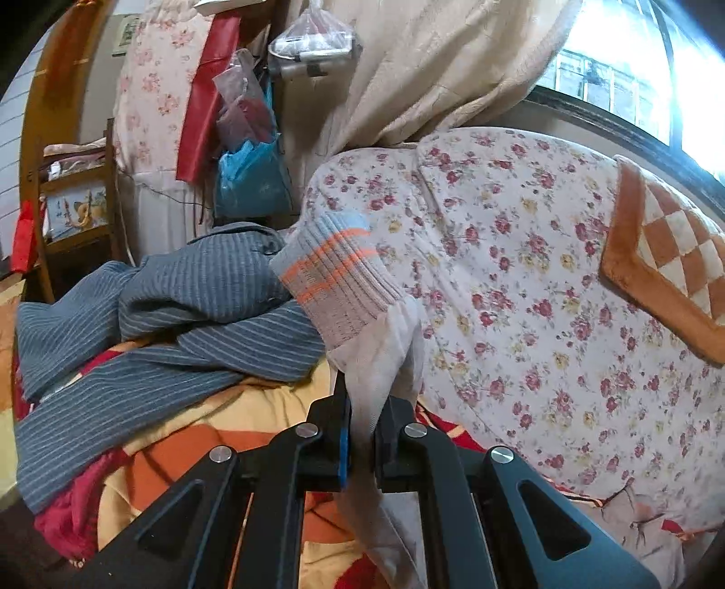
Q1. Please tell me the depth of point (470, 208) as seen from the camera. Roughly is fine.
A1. 42 cm, roughly.

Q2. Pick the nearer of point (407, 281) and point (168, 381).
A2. Going with point (168, 381).

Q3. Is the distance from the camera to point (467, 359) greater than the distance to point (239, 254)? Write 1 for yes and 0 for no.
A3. 1

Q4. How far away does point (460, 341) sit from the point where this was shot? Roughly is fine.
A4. Roughly 40 cm from the viewpoint.

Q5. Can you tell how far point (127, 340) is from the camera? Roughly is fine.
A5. Roughly 26 cm.

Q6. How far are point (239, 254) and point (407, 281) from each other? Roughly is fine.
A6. Around 27 cm, point to point.

